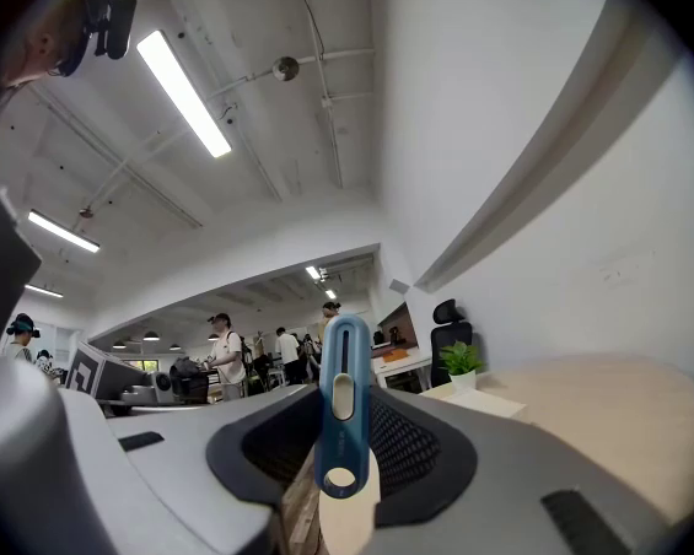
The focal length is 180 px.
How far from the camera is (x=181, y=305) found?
2.40 meters

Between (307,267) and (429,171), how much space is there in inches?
72.45

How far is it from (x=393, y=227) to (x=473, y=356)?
181.6cm

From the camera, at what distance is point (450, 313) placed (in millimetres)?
1361

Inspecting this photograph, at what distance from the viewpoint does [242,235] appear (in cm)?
246.5

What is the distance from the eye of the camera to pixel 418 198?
1352 mm

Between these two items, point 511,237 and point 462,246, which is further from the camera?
point 462,246

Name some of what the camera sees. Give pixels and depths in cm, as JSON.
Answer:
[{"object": "blue utility cutter", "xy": [344, 398], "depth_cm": 9.4}]

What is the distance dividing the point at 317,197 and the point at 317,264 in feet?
3.30

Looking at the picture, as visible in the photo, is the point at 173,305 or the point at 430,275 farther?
the point at 173,305

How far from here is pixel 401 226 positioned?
6.280 ft

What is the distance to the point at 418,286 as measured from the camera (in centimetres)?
200.7

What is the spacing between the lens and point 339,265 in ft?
14.85

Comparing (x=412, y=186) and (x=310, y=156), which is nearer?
(x=412, y=186)

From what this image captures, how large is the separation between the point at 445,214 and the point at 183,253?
3.65 metres

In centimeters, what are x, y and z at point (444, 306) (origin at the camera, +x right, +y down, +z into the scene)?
(83.0, 23.8, 145.5)

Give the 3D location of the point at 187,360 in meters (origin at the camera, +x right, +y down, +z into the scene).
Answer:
(-1.684, 0.846, 1.443)

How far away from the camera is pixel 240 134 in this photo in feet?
5.01
